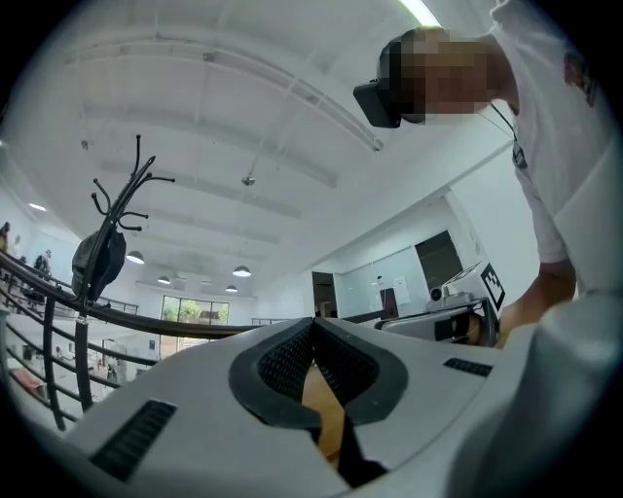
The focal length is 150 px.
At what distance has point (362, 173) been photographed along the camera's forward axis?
2.891 meters

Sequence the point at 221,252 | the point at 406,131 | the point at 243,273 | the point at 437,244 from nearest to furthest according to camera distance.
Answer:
the point at 406,131 → the point at 437,244 → the point at 243,273 → the point at 221,252

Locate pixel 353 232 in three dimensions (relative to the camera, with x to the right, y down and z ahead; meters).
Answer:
(0.774, -0.300, 2.720)

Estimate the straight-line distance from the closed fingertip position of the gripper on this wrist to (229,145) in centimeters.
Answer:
334.6

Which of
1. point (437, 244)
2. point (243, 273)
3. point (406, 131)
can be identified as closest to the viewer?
point (406, 131)

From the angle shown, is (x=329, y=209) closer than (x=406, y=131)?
No

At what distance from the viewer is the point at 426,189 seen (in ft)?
5.562

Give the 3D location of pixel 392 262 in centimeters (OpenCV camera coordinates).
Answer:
(262.3, 44.3, 448.2)

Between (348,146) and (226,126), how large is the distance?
2504 millimetres

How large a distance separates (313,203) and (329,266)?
261.6 centimetres

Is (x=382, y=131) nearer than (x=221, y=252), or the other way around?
(x=382, y=131)

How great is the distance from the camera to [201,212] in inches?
156.40

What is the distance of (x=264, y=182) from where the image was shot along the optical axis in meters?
3.483

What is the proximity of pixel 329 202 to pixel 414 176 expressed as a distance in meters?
2.085

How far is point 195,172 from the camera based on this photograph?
110.40 inches

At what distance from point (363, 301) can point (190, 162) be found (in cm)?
653.9

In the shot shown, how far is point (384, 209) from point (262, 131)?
8.882 feet

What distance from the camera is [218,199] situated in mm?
3708

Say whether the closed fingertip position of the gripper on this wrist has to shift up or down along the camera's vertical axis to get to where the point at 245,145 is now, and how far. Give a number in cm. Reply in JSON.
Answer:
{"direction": "up", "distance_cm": 209.8}

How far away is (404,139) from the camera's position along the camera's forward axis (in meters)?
2.126

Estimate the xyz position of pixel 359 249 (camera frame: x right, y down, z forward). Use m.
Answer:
(1.805, 0.030, 5.534)

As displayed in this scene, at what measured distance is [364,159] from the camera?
116.10 inches

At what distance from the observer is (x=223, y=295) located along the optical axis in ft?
21.890

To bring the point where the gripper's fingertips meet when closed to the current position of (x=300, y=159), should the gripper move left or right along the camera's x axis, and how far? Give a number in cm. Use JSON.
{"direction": "left", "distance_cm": 29.0}

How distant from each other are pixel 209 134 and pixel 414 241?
570.7 centimetres

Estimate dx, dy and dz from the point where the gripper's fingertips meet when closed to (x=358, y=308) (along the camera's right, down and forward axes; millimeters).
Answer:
(1650, 2135, 4881)

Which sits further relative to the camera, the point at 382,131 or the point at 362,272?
the point at 362,272
